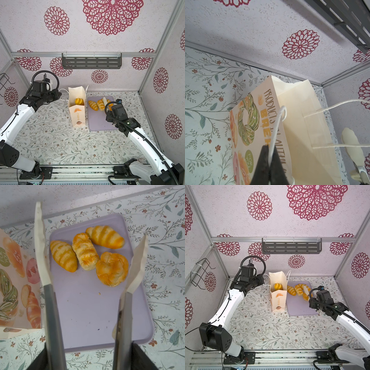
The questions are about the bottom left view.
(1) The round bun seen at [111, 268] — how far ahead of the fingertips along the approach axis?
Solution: Roughly 8.7 inches.
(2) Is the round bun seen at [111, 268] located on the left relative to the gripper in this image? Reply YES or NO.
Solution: NO
